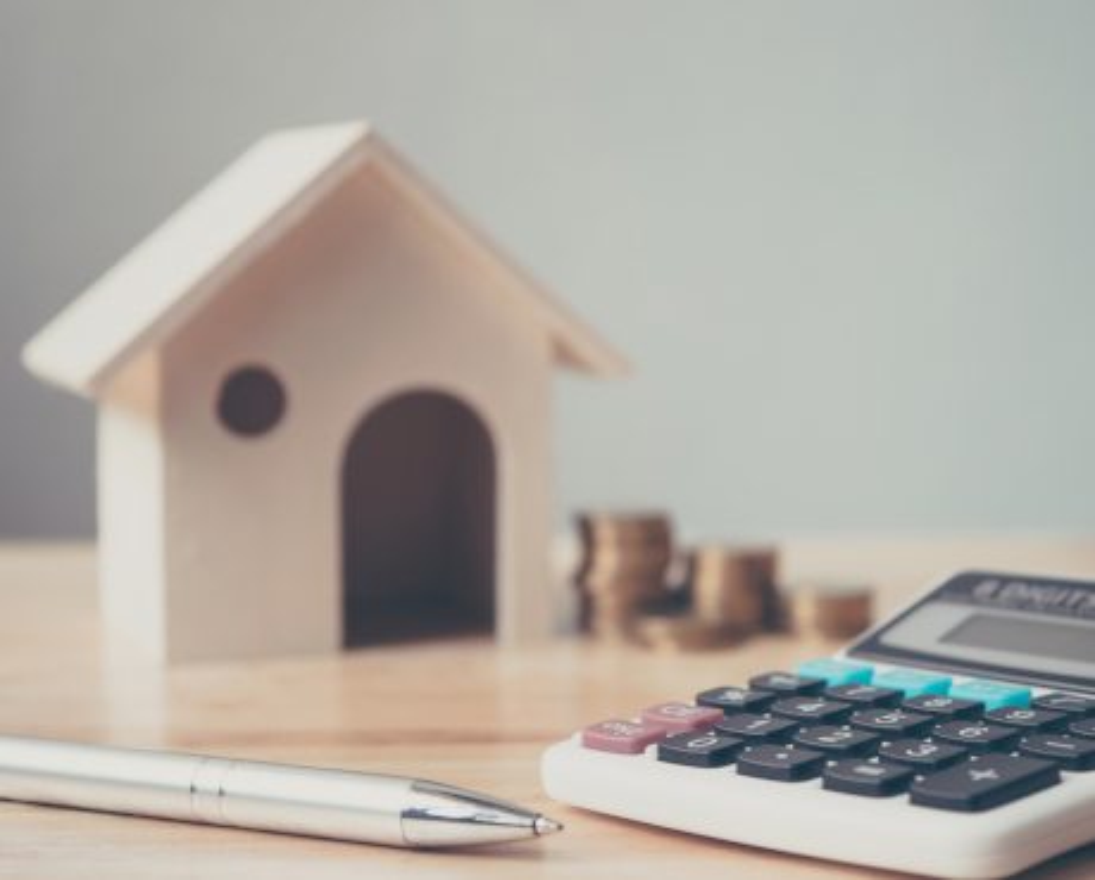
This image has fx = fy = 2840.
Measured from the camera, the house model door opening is 67.8 cm away.
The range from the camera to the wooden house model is 57.5 cm.
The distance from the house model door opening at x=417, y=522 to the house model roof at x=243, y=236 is 14.3 cm.
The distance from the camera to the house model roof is 55.0 cm.
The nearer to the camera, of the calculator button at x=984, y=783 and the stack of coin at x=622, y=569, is the calculator button.
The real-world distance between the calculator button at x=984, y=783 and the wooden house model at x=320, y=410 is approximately 20.7 cm.
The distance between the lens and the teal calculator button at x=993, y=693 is 45.4 cm.
